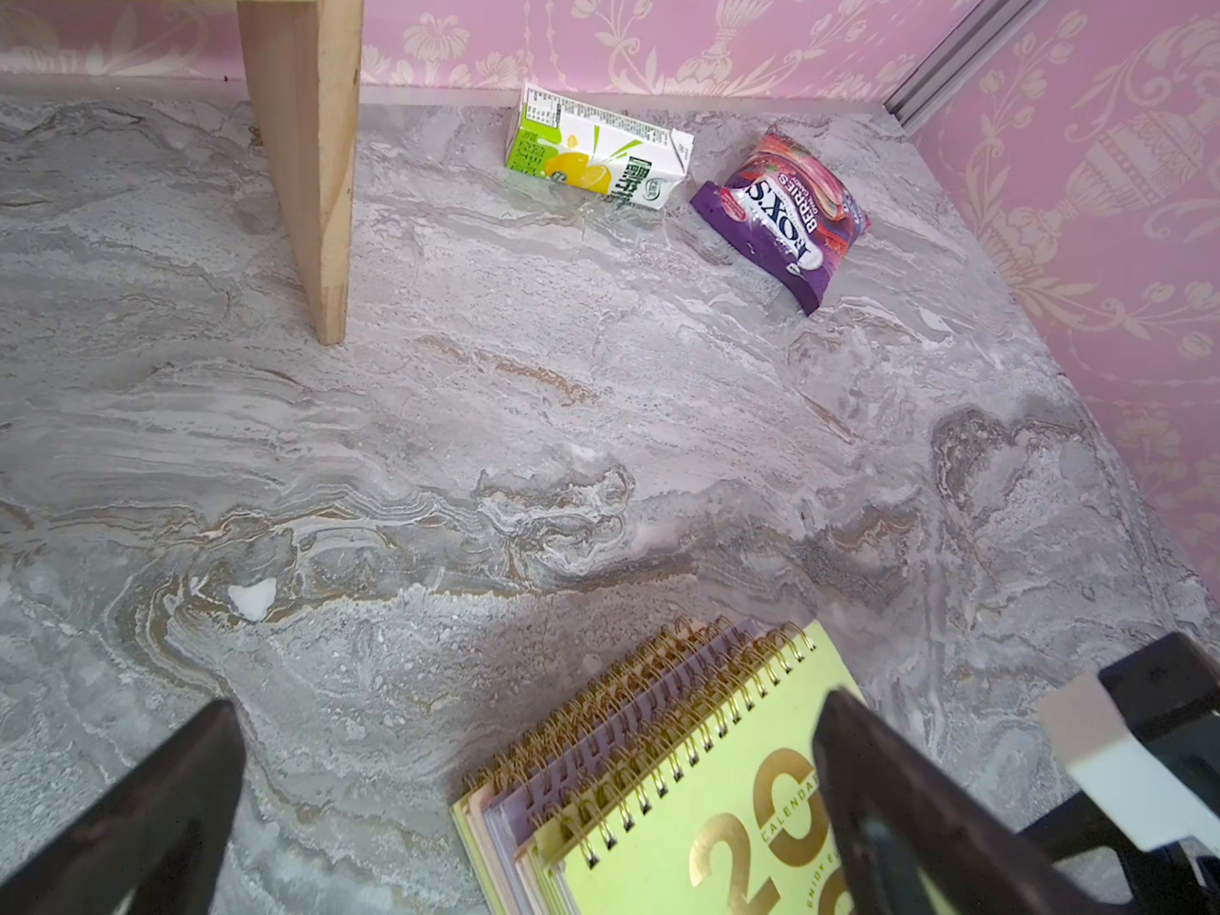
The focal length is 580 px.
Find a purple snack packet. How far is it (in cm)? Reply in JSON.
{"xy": [782, 218], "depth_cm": 47.6}
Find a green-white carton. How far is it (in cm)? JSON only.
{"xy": [593, 159], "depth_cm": 43.4}
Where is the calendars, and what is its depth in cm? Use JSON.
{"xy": [674, 834], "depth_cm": 20.9}
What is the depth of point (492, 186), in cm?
44.2
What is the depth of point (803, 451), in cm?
42.8
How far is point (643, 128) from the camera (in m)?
0.447
